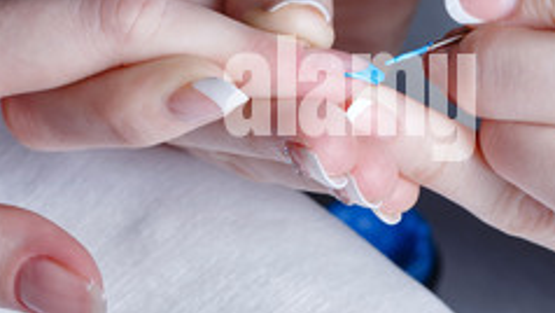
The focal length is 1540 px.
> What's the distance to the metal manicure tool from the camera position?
278 mm
